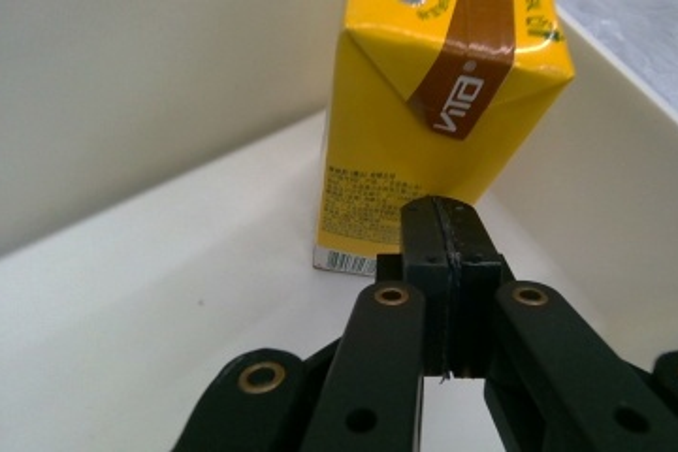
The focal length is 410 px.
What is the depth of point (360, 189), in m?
0.096
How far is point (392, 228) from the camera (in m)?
0.106
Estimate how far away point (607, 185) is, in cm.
14.0
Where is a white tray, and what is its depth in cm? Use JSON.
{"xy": [136, 311], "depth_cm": 14.3}
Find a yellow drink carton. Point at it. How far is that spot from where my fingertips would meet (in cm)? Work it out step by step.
Where the fingertips would meet: at (429, 233), depth: about 11.2 cm
Yellow drink carton: at (437, 113), depth: about 7.7 cm
Ahead = object depth - fingertip depth = 7.7 - 11.2 = -3.5 cm
Right of the fingertips: about -0.2 cm
Down from the fingertips: about -2.3 cm
Total distance = sqrt(ahead^2 + right^2 + down^2) = sqrt((-3.5)^2 + (-0.2)^2 + (-2.3)^2) = 4.2 cm
